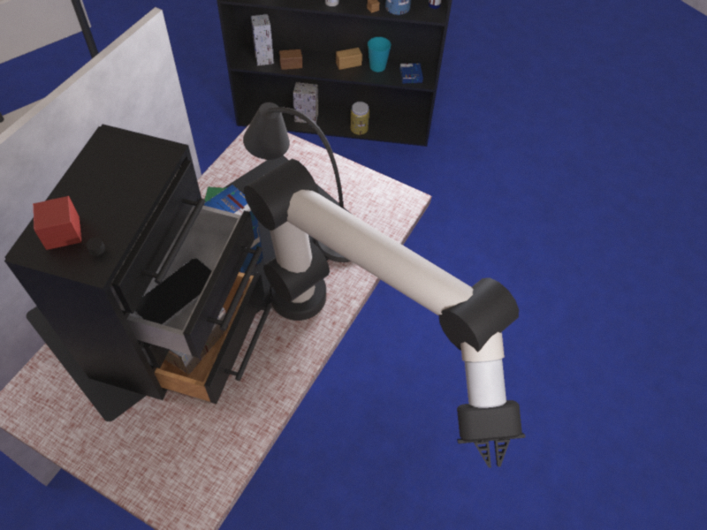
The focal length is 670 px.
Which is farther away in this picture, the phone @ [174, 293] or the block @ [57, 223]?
the phone

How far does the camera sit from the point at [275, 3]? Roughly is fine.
2424 millimetres

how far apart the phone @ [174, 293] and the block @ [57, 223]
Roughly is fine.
263 millimetres

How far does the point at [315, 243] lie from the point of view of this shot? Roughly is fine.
1475 millimetres

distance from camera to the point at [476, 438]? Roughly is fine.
1080 millimetres

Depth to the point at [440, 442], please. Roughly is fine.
2177 millimetres

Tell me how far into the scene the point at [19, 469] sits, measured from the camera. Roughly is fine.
2089 millimetres

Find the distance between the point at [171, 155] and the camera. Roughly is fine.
1081 millimetres

